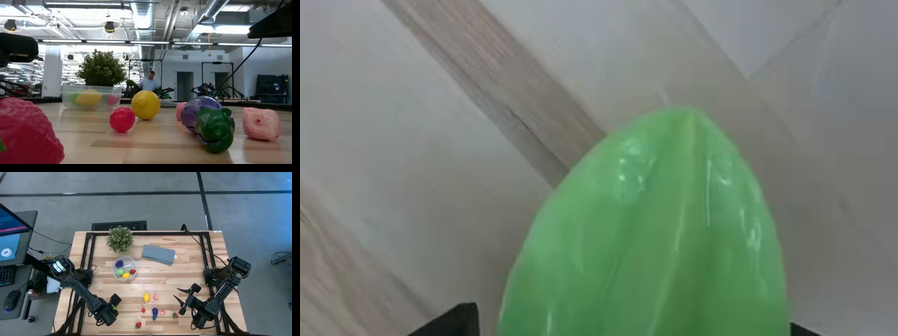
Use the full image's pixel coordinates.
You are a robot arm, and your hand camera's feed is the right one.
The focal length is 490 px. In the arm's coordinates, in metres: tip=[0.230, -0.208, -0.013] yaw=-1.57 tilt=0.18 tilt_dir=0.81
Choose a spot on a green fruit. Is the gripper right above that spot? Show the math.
Green fruit: pixel (645, 296)
Where the gripper would land: (597, 321)
Gap right in the image ~ 0.009 m
Gap up in the image ~ 0.016 m
Image right, in the arm's axes = (cos(yaw), sin(yaw)) = (cos(-1.57), sin(-1.57)) = (0.001, -1.000)
Image up, in the arm's axes = (-sin(yaw), cos(yaw)) = (1.000, 0.001)
Move = gap right * image right + gap up * image up = 0.009 * (0.001, -1.000) + 0.016 * (1.000, 0.001) = (0.016, -0.009) m
Goal = tip + move = (0.230, -0.208) + (0.016, -0.009) = (0.246, -0.217) m
Distance to move = sqrt(0.016**2 + (-0.009)**2) = 0.018 m
Lined up (within 0.02 m)? 0.018 < 0.02, so yes
